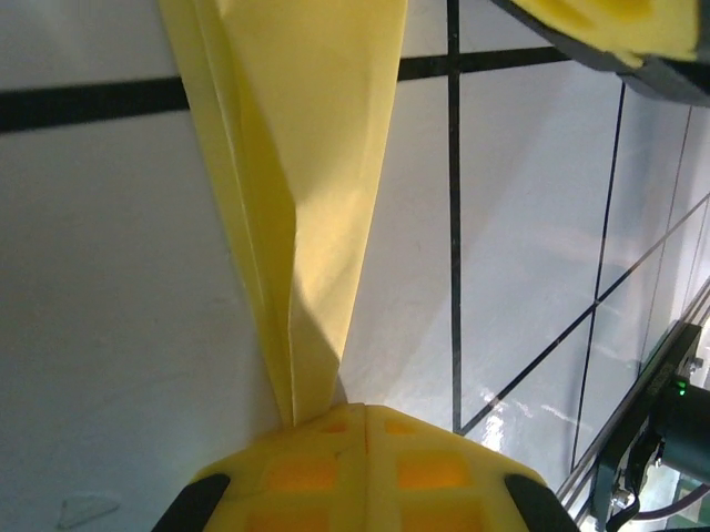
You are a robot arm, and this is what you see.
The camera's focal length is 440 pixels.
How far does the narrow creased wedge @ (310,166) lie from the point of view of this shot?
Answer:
6.6 cm.
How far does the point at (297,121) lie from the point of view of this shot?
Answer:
6.3 cm.
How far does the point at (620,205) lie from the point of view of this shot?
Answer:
17.9 cm.
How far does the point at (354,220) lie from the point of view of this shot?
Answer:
7.6 cm.
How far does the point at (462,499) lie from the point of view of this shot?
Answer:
5.9 cm.
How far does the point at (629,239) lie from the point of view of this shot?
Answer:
19.9 cm.
